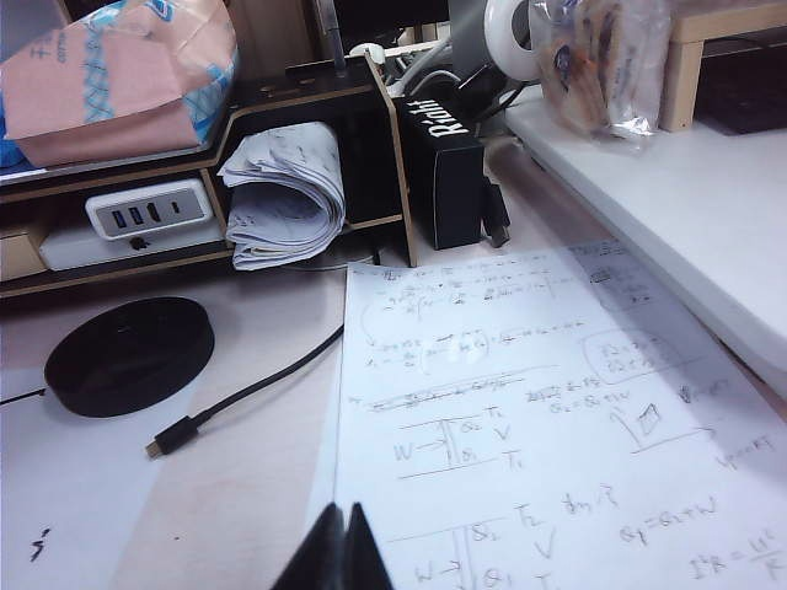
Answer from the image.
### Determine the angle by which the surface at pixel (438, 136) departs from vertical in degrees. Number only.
87

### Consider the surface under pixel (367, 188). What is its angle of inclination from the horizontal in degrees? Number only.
1

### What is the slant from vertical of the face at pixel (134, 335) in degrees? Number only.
50

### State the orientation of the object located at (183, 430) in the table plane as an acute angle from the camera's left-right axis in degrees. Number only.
20

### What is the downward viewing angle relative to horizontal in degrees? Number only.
33

